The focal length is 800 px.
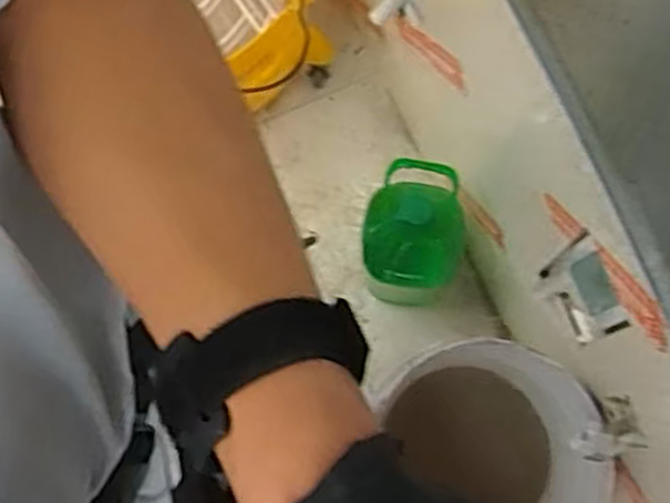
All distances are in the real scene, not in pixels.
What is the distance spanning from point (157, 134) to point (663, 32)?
0.426 metres

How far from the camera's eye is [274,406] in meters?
0.223

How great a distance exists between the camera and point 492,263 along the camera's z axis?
1.267m

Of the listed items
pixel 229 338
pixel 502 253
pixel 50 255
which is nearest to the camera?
pixel 229 338

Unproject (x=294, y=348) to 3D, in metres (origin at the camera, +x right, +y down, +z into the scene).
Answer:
(-0.012, 0.028, 0.233)

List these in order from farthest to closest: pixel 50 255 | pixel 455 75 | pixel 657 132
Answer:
pixel 455 75 > pixel 657 132 > pixel 50 255

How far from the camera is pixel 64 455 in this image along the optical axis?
31.9 centimetres

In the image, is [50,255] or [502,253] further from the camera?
[502,253]

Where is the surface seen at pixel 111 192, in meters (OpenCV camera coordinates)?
(-0.072, -0.019, 0.261)

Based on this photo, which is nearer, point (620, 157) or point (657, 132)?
point (657, 132)

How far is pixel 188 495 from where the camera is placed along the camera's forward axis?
0.942ft

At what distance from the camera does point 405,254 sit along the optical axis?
3.712ft

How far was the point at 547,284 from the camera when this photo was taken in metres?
1.026

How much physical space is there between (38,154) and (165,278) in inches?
2.93

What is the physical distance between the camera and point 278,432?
0.220 meters

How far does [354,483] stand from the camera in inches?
8.46

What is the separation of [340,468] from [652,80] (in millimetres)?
476

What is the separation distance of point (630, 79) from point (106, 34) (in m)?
0.479

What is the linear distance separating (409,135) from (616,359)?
0.658m

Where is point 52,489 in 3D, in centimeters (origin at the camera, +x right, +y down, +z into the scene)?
(-11.0, 9.3, 31.7)

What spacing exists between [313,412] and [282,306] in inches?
1.32

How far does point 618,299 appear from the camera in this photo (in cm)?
80.8

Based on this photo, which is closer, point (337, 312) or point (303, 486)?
point (303, 486)
